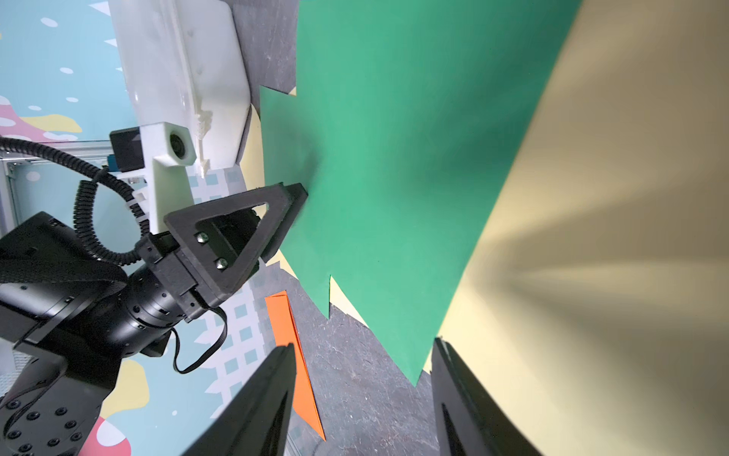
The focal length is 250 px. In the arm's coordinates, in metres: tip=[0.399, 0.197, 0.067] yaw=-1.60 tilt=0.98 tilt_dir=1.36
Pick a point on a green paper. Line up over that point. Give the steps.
Green paper: at (401, 129)
Where the gripper would land: (455, 311)
Offset right in the picture ≈ -0.042 m
Offset up in the picture ≈ 0.080 m
Picture right, in the arm's axes = (cos(yaw), sin(yaw)) = (cos(-1.60), sin(-1.60)) = (-0.029, -1.000)
Picture up, in the arm's axes = (-sin(yaw), cos(yaw)) = (1.000, -0.029)
Move = offset right * picture right + offset up * picture up = -0.042 * (-0.029, -1.000) + 0.080 * (1.000, -0.029) = (0.081, 0.040) m
New position = tip + move = (0.399, 0.197) + (0.081, 0.040) = (0.480, 0.237) m
Distance to move = sqrt(0.081^2 + 0.040^2) = 0.090 m
Lined up to begin with (within 0.02 m)? 0.090 >= 0.02, so no
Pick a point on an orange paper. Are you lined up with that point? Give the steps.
Orange paper: at (284, 317)
Where the gripper would land: (455, 311)
Offset right in the picture ≈ -0.297 m
Offset up in the picture ≈ -0.190 m
Picture right, in the arm's axes = (cos(yaw), sin(yaw)) = (cos(-1.60), sin(-1.60)) = (-0.029, -1.000)
Picture up, in the arm's axes = (-sin(yaw), cos(yaw)) = (1.000, -0.029)
Move = offset right * picture right + offset up * picture up = -0.297 * (-0.029, -1.000) + (-0.190) * (1.000, -0.029) = (-0.181, 0.303) m
New position = tip + move = (0.399, 0.197) + (-0.181, 0.303) = (0.218, 0.500) m
Distance to move = sqrt((-0.181)^2 + 0.303^2) = 0.353 m
Lined up (within 0.02 m)? 0.353 >= 0.02, so no
